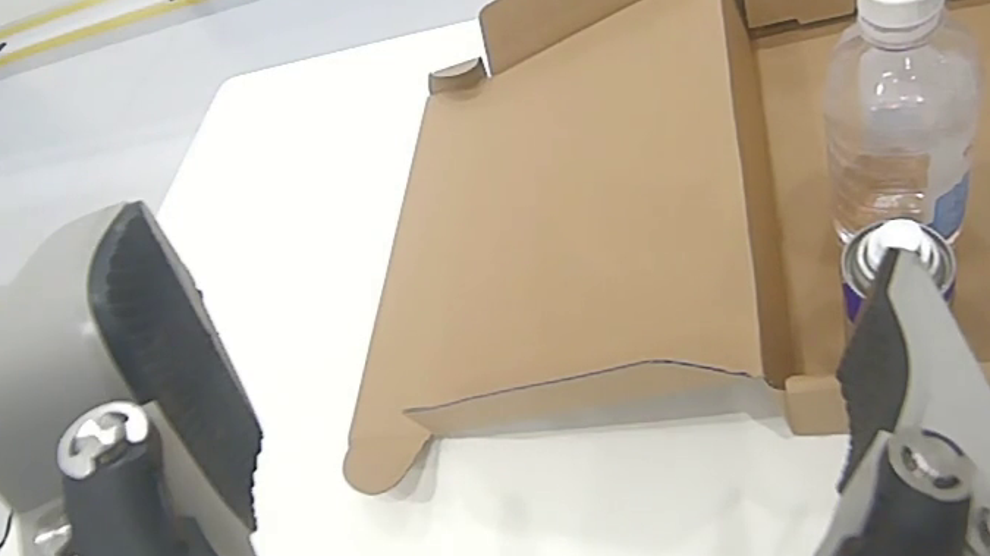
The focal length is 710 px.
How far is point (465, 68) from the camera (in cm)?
59.1
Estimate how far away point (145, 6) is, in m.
3.17
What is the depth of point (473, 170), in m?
0.53
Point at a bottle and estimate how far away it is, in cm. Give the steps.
Position in the image: (904, 71)
Endpoints: (825, 96), (979, 96)
Apparent size = 979 - 825 = 154 px
Real size ~ 6.0 cm
Depth = focal length * real size / apparent size = 710 * 6.0 / 154 = 27.7 cm
